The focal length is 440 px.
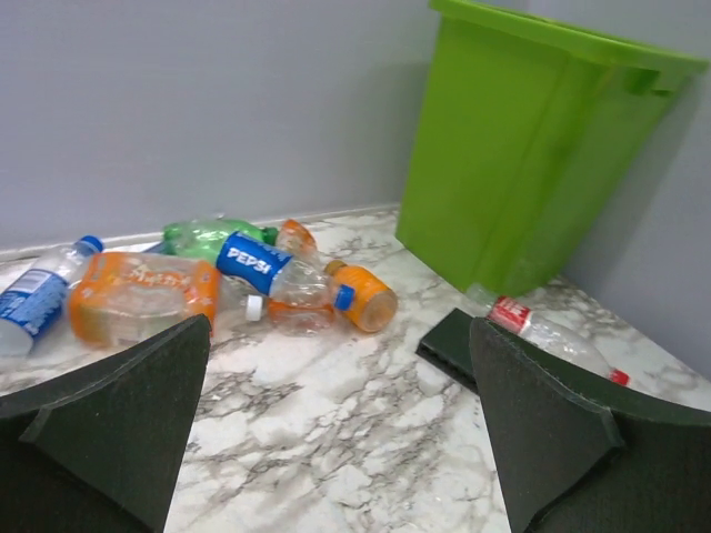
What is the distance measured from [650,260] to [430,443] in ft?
1.687

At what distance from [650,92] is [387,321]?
446 mm

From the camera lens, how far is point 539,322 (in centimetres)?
57.6

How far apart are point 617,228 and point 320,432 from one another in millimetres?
614

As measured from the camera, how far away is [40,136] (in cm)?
52.5

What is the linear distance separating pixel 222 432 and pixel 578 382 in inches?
15.73

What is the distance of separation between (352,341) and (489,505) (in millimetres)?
238

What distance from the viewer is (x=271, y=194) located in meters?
0.748

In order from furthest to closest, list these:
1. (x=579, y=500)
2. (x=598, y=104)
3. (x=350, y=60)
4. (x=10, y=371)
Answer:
(x=350, y=60) > (x=598, y=104) > (x=10, y=371) > (x=579, y=500)

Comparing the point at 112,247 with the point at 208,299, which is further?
the point at 112,247

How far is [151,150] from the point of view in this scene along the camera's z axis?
60.3 centimetres

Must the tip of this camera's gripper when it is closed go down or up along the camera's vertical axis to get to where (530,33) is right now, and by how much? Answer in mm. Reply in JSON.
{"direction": "up", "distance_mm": 286}

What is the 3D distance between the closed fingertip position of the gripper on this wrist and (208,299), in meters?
0.360

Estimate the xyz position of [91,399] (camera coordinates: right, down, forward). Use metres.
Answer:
(-0.052, 0.025, 0.084)

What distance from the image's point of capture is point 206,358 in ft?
0.484

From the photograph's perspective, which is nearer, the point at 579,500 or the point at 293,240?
the point at 579,500

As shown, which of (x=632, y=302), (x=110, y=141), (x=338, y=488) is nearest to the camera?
(x=338, y=488)

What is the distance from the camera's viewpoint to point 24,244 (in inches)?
22.96

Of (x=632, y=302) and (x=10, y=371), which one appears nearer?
(x=10, y=371)

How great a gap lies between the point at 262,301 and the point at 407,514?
10.91 inches

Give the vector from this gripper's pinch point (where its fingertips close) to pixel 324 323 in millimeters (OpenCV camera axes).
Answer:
(-36, 46, 395)

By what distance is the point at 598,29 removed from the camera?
0.713 meters

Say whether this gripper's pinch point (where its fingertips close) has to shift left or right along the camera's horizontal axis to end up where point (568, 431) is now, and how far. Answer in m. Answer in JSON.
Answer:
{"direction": "right", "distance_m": 0.045}

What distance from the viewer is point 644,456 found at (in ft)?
0.192

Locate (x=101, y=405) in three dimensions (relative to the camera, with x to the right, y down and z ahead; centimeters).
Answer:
(-5.2, 2.7, 8.7)

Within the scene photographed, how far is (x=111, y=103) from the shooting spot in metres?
0.546

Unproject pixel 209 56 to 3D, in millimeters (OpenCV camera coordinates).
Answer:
(-199, -287, 575)
